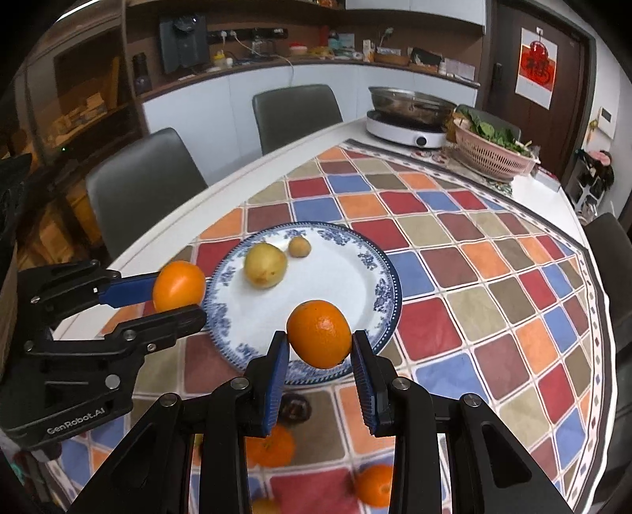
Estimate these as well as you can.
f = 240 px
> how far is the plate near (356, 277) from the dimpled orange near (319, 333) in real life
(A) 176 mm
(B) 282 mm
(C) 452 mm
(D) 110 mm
A
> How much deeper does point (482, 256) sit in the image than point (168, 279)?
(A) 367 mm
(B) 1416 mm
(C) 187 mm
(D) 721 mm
C
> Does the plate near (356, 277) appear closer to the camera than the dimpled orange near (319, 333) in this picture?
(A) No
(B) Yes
A
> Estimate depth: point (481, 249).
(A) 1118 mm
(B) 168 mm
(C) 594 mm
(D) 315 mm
D
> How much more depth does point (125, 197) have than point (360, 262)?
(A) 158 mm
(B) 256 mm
B
